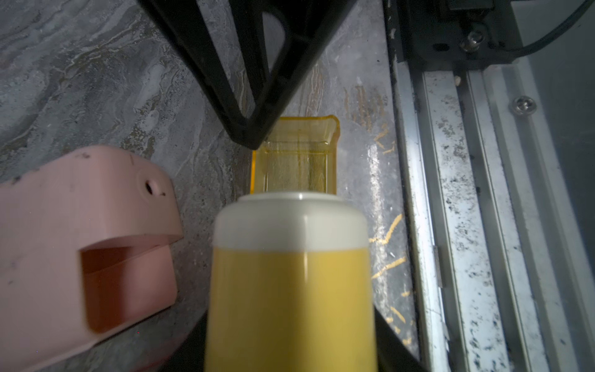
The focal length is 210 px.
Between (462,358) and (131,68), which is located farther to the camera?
(131,68)

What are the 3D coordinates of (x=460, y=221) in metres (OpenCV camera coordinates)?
(0.097, 0.025, 0.120)

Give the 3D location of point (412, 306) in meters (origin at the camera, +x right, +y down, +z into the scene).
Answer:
(0.065, 0.066, 0.112)

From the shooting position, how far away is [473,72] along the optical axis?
14.2 cm

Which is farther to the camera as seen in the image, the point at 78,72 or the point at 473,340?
the point at 78,72

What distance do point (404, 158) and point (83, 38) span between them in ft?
0.858

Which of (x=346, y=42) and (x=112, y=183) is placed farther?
(x=346, y=42)

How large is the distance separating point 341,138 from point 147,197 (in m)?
0.114

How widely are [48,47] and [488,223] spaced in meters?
0.339

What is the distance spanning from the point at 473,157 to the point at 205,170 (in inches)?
6.65

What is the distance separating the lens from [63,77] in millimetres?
161

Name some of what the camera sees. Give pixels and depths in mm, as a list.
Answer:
- pencil sharpener [130, 208]: 92 mm

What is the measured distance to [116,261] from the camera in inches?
4.89

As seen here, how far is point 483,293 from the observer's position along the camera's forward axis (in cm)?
11.1

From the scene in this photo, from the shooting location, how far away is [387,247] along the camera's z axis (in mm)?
120

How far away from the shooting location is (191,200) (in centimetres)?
13.3

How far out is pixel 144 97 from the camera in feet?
0.500

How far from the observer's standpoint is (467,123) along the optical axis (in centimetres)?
13.3
